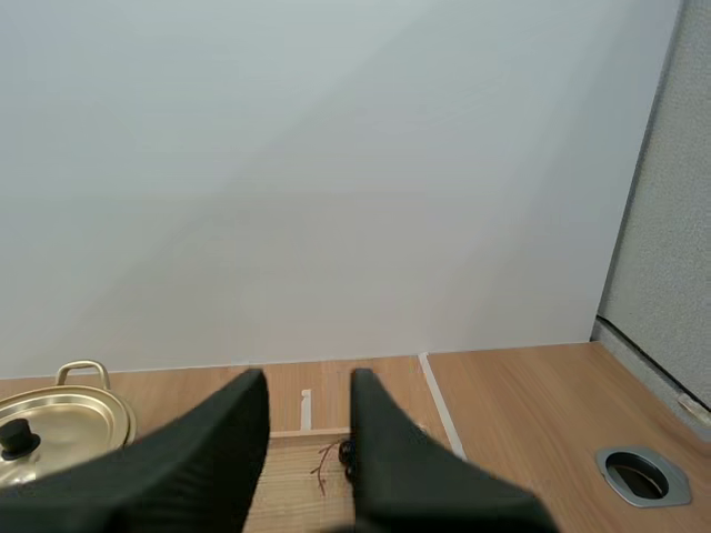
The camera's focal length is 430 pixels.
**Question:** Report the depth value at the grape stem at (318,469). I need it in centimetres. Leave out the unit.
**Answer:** 43

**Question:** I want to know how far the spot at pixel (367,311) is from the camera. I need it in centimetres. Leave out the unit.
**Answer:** 57

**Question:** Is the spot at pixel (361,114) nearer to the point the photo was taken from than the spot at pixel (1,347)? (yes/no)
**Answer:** Yes

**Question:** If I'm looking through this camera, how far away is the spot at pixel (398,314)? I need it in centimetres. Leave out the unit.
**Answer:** 58

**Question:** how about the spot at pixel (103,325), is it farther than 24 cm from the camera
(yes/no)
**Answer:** Yes

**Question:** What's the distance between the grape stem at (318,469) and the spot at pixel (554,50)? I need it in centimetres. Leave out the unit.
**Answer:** 50

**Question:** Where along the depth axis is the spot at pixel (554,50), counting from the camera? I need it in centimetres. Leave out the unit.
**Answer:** 45

